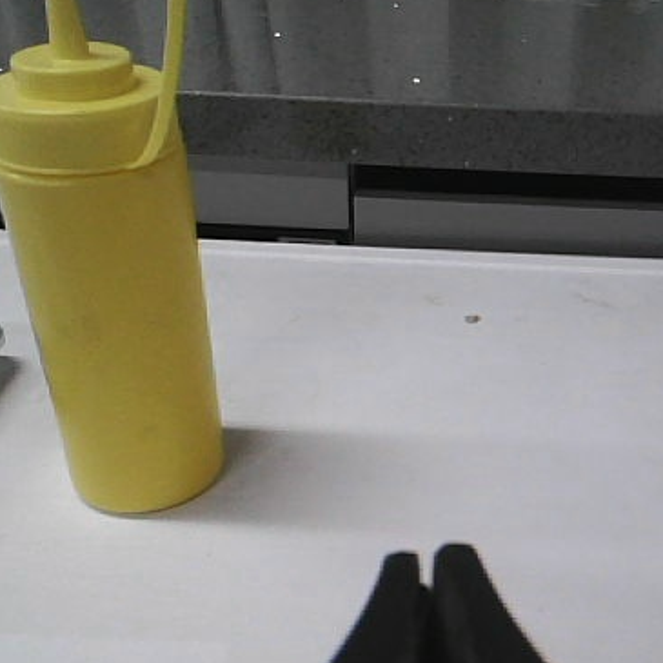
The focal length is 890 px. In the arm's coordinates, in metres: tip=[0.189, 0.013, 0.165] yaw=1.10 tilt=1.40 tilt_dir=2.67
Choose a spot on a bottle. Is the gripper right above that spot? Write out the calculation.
Bottle: at (89, 158)
Going straight down, the gripper lands: below the picture
Offset right in the picture ≈ -0.109 m
Offset up in the picture ≈ 0.192 m
Picture right, in the arm's axes = (cos(yaw), sin(yaw)) = (cos(1.10), sin(1.10)) = (0.454, 0.891)
Picture up, in the arm's axes = (-sin(yaw), cos(yaw)) = (-0.891, 0.454)
Move = offset right · picture right + offset up · picture up = -0.109 · (0.454, 0.891) + 0.192 · (-0.891, 0.454) = (-0.221, -0.010) m
Target = tip + move = (0.189, 0.013) + (-0.221, -0.010) = (-0.032, 0.003) m
Length of the move = √((-0.221)² + (-0.010)²) = 0.221 m
Lined up (within 0.02 m)? 0.221 ≥ 0.02, so no
